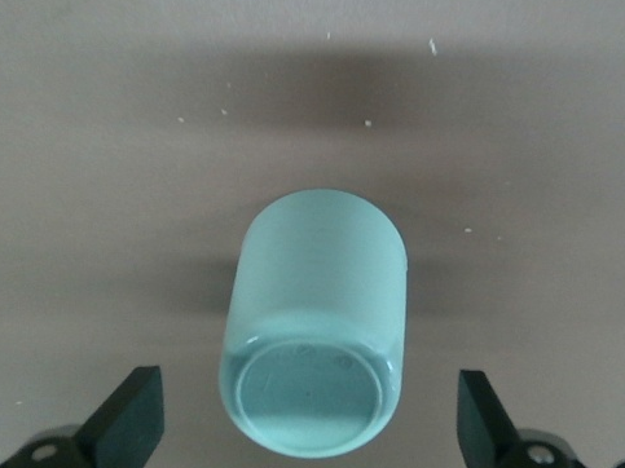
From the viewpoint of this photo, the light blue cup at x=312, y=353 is 14.4 centimeters away.
